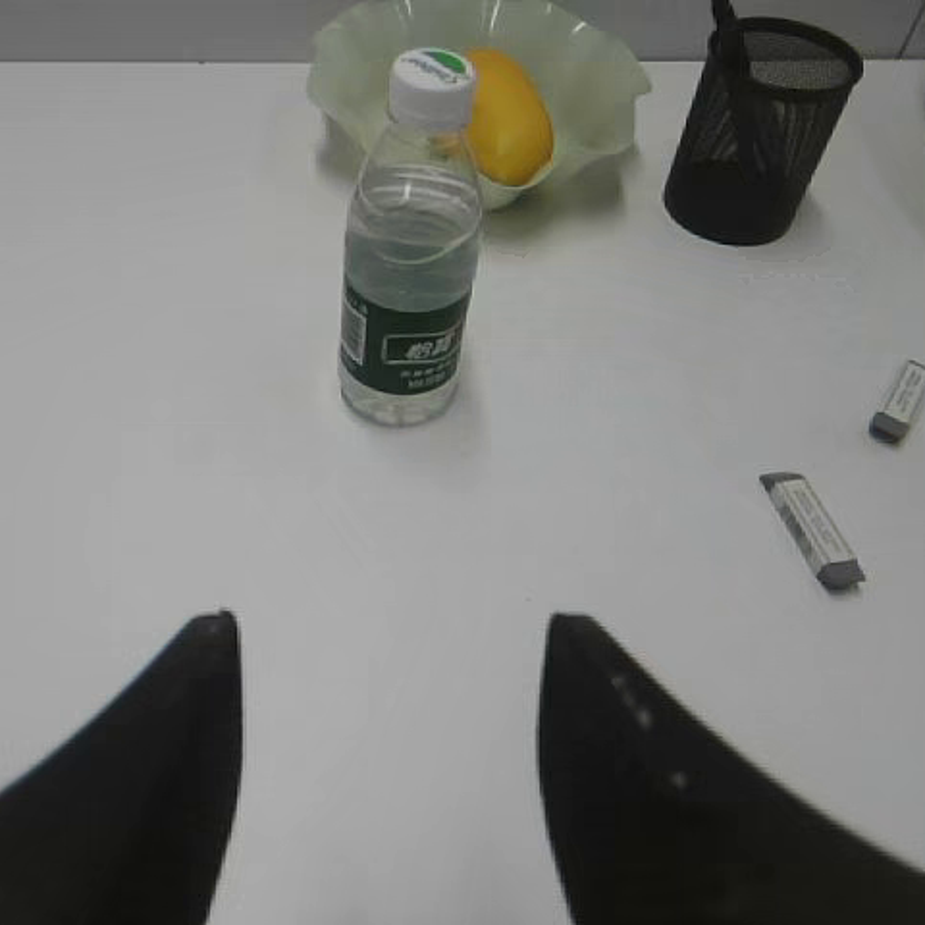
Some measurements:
Is the bottle on the gripper's right or left side?
(A) left (B) right
B
What's the lateral misalignment of the eraser at 827,554 relative to the jaws?
(A) left 19.4 cm (B) right 19.4 cm
B
How much does the wrist need to advance for the fingertips to be even with the bottle?
(A) 61.0 cm (B) 28.3 cm
B
What forward advance puts the fingertips level with the eraser at 827,554?
(A) 26.8 cm (B) 44.3 cm
A
